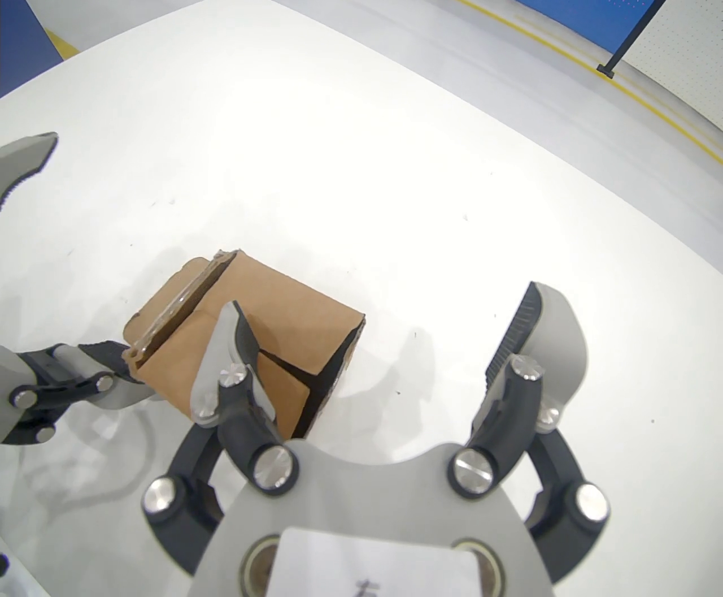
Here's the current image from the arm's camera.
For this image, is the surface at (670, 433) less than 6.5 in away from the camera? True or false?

false

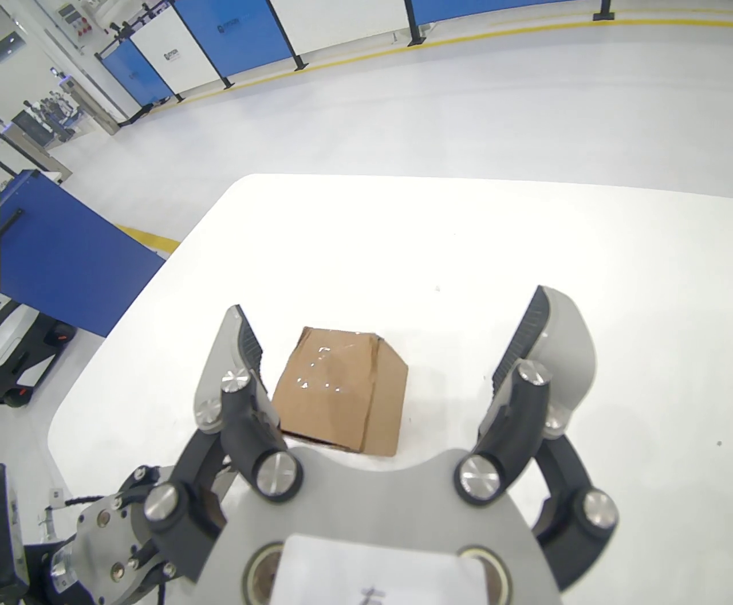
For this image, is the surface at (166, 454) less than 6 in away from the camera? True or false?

false

